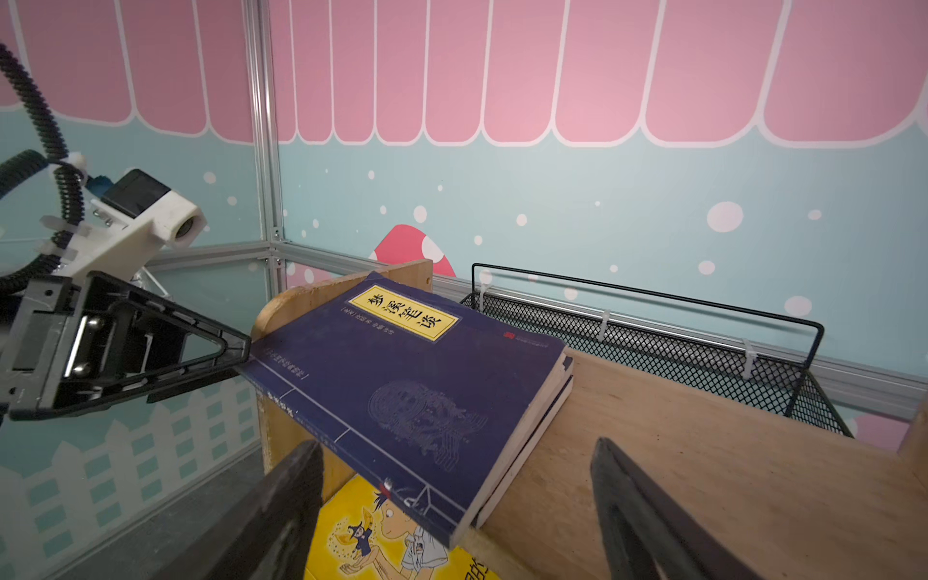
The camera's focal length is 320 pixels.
the top navy book at [411, 381] left-right relation to gripper - Left.
the yellow book at [369, 540] in-plane end effector correction - Left by 7 cm; down by 24 cm.
